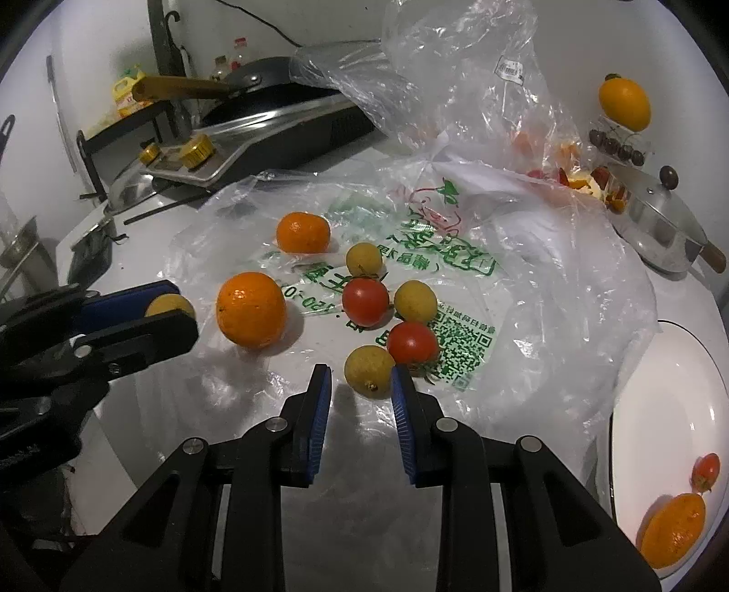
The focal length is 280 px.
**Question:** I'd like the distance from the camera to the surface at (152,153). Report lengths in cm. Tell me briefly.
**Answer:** Along the camera's viewing axis, the surface at (152,153) is 32.4 centimetres out.

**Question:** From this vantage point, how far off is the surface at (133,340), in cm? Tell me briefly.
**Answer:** The range from the camera to the surface at (133,340) is 7.5 centimetres.

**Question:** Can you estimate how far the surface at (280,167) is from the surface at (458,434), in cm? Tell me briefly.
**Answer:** Going straight from the surface at (458,434) to the surface at (280,167) covers 34.2 centimetres.

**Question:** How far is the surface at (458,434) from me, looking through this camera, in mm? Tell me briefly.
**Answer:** From the lens, the surface at (458,434) is about 72 millimetres away.

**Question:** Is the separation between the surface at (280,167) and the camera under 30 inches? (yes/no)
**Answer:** Yes.

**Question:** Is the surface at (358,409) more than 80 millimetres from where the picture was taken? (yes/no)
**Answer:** Yes.

